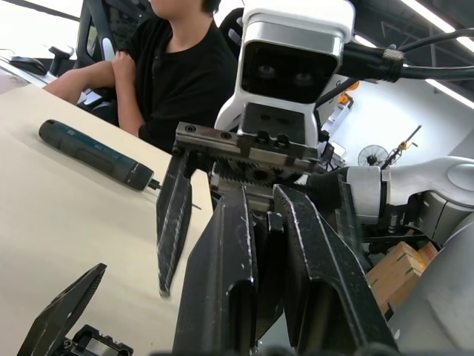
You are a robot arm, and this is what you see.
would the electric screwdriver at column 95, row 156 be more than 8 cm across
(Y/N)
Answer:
N
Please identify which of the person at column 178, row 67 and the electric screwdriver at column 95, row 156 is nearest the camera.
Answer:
electric screwdriver
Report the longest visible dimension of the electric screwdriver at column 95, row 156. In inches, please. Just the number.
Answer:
6.9
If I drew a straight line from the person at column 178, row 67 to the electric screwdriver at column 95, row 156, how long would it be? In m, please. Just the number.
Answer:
0.516
